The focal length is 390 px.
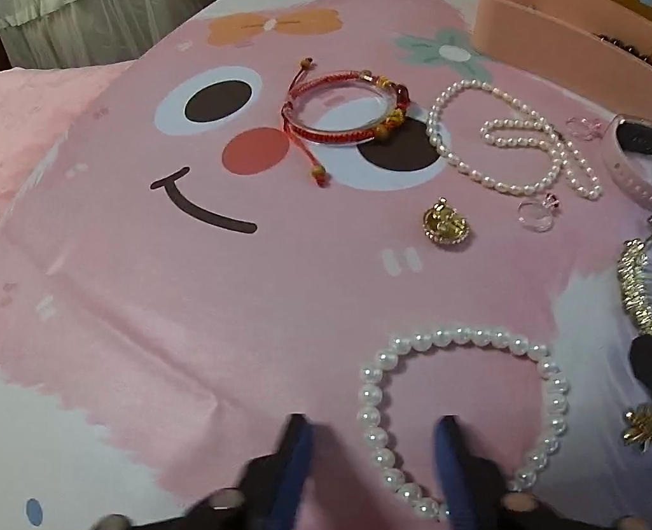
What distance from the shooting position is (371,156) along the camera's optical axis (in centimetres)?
17.8

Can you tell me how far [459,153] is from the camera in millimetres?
177

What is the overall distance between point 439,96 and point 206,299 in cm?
15.7

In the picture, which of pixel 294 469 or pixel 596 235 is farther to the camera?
pixel 596 235

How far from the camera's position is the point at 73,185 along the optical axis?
0.198 metres

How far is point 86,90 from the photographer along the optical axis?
48.7cm

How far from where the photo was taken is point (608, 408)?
112mm

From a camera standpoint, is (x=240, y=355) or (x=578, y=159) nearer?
(x=240, y=355)

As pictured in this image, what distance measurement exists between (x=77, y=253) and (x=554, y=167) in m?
0.240

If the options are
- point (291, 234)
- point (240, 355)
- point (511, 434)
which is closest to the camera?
point (511, 434)

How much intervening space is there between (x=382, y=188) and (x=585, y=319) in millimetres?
102

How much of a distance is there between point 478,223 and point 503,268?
23 mm

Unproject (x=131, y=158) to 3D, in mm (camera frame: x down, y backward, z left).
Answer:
(-64, -200, 111)

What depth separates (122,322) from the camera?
0.491 feet

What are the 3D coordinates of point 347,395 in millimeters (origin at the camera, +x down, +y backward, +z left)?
(44, -127, -7)

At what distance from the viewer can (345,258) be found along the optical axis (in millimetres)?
153

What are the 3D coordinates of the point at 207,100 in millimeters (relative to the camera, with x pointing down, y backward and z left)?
(-101, -216, 72)

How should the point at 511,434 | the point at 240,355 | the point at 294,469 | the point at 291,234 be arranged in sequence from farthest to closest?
1. the point at 291,234
2. the point at 240,355
3. the point at 511,434
4. the point at 294,469

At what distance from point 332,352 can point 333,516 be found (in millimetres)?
56

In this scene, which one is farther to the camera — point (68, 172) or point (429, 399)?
point (68, 172)

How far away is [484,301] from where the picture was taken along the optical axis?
138 mm

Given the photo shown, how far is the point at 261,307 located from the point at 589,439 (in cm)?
13.4

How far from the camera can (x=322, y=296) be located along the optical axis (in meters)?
0.146
